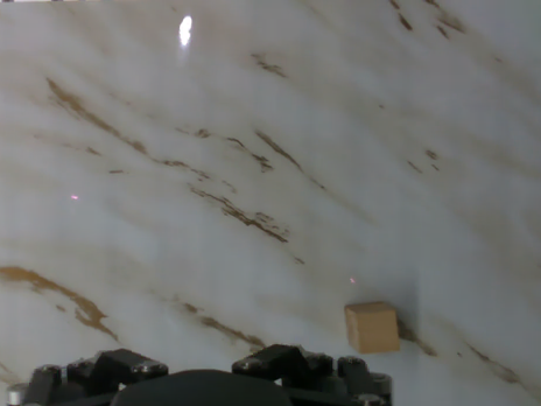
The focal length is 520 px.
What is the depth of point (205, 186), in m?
0.419
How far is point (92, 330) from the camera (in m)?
0.418
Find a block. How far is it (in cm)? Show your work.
Position in the image: (371, 316)
Opposite edges: (369, 303), (375, 352)
Size in the image = sqrt((375 - 369)^2 + (352 - 303)^2) = 49 px
Real size: about 3.6 cm
Depth = focal length * real size / size in the image = 520 * 3.6 / 49 = 38.2 cm
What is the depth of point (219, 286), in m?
0.419
